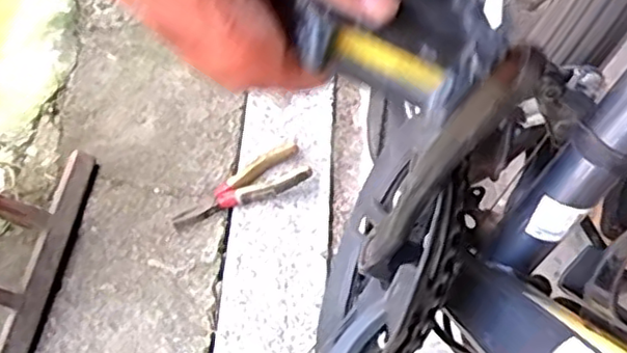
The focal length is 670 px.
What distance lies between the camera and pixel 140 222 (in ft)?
2.63

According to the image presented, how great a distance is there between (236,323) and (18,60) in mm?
624

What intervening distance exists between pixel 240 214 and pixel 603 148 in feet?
1.66

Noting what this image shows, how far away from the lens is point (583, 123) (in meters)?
0.32

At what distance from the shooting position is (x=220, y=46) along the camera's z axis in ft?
0.67

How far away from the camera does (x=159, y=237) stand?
2.559 feet

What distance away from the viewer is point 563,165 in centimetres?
34.2

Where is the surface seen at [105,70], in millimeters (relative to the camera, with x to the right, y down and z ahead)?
(-305, -156, 981)

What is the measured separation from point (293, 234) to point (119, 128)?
31.2 centimetres

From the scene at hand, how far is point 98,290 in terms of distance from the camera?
76.3cm

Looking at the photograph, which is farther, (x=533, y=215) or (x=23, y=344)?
(x=23, y=344)

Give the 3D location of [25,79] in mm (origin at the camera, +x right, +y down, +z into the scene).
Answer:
(-442, -149, 1025)

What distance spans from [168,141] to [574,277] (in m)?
0.65

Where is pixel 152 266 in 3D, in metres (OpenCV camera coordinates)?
(-0.184, 0.102, 0.762)

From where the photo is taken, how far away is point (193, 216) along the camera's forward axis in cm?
76.9

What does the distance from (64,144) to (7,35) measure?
1.020ft

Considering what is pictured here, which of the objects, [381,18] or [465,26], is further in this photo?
[465,26]

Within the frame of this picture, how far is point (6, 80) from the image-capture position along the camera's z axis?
40.62 inches

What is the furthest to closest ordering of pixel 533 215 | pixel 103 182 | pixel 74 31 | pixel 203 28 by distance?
pixel 74 31, pixel 103 182, pixel 533 215, pixel 203 28

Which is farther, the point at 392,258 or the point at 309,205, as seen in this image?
the point at 309,205

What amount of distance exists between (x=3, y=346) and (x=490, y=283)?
0.55m

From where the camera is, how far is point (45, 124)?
954 millimetres

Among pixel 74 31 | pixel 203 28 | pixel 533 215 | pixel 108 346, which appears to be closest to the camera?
pixel 203 28
